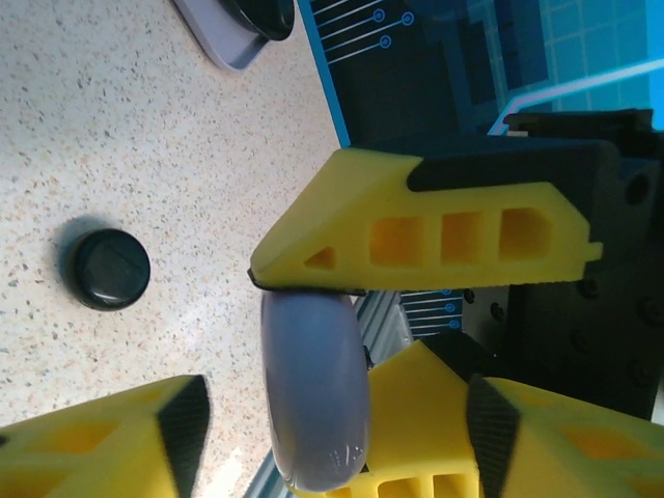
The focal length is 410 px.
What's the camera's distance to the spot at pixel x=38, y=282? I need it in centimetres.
21.1 centimetres or so.
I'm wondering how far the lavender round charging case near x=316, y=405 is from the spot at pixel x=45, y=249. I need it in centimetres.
~21.4 centimetres
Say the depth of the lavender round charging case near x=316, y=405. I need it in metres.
The camera is 0.070 metres from the lavender round charging case near x=316, y=405.
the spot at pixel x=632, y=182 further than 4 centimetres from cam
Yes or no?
Yes.
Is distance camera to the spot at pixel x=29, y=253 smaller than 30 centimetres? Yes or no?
Yes.
